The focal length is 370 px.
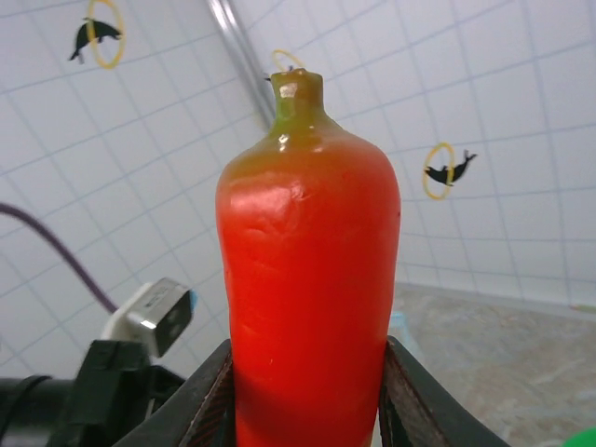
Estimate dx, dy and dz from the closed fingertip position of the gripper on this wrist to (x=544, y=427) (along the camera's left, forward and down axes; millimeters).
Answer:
(-280, 324, 202)

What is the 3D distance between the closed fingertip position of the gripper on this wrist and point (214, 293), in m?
0.67

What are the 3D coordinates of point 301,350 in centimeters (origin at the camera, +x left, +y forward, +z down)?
(0.0, 7.3, 2.5)

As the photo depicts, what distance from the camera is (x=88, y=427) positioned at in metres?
0.17

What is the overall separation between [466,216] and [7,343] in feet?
2.42

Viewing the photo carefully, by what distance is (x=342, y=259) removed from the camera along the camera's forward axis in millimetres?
69

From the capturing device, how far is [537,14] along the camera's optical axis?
417mm

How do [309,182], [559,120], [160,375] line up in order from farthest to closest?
[559,120]
[160,375]
[309,182]

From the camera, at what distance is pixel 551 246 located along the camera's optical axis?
54.4 cm

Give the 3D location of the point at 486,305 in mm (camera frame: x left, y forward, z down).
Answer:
(-320, 626, 142)

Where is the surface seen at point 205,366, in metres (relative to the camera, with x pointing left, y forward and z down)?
(0.020, 0.075, 0.029)

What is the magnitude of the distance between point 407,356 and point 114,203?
63.5 centimetres

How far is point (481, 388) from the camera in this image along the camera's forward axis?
0.49 metres

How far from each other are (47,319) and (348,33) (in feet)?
2.15

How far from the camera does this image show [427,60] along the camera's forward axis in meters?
0.53

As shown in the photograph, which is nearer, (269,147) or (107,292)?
(269,147)

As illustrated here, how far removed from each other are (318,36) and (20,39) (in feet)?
1.50

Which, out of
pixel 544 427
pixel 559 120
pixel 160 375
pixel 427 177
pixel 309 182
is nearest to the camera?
pixel 309 182

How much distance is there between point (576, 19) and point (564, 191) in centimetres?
21.3

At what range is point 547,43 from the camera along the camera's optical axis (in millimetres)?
424

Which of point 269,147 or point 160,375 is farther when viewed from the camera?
point 160,375

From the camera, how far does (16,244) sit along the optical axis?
1.730 feet

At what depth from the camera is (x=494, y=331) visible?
0.57 m

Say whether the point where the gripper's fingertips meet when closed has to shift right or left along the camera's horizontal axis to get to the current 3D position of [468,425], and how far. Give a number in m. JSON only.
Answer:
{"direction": "right", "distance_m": 0.024}

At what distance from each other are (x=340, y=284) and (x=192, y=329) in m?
0.69

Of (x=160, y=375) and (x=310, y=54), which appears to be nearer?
(x=160, y=375)

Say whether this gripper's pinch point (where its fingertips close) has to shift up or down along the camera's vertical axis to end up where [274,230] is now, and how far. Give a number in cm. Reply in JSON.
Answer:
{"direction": "up", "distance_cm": 3.4}
